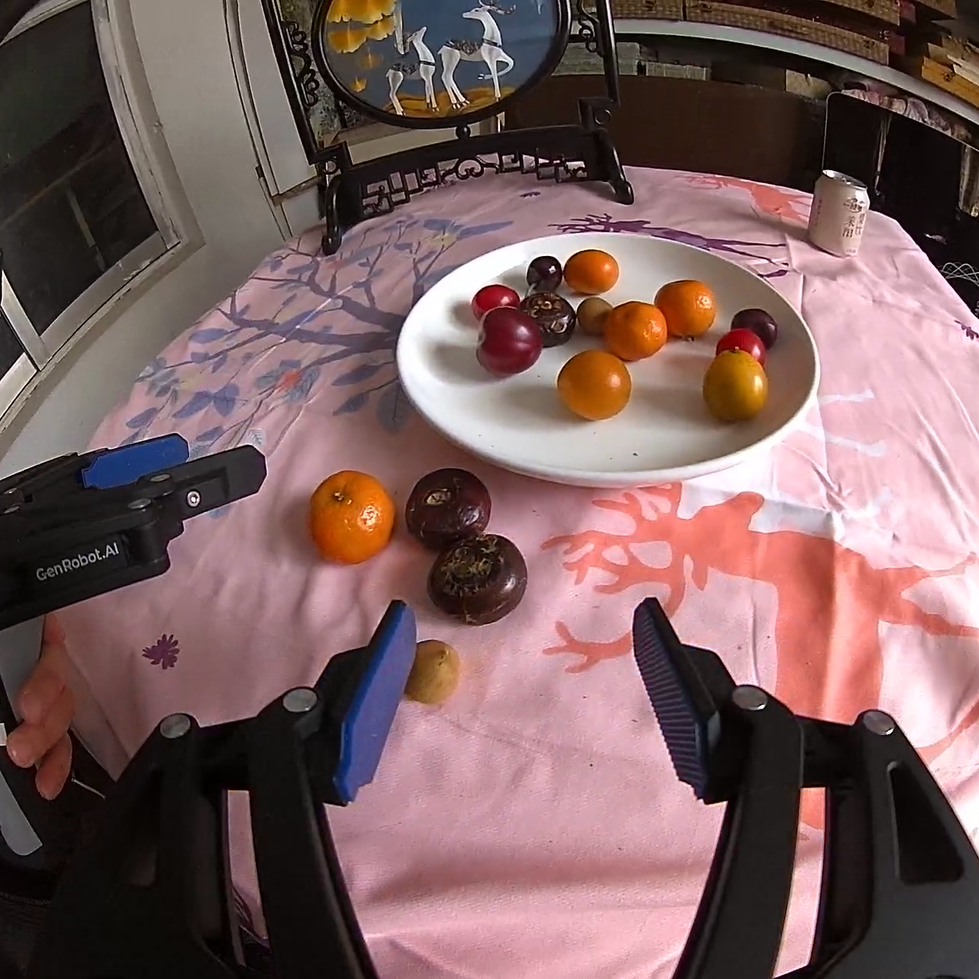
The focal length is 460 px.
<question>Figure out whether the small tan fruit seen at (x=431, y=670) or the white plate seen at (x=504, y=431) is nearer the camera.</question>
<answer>Should be the small tan fruit.</answer>
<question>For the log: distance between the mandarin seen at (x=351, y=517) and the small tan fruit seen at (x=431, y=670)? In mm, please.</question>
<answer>approx 78 millimeters</answer>
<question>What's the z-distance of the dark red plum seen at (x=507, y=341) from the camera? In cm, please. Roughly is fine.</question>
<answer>It's roughly 24 centimeters from the lens.</answer>
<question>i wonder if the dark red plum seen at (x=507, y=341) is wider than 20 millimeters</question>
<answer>yes</answer>
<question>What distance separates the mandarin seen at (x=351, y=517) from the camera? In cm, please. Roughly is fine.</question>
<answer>Approximately 20 centimeters.</answer>
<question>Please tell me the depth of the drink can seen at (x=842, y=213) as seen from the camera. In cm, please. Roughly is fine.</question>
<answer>I'd estimate 33 centimeters.</answer>
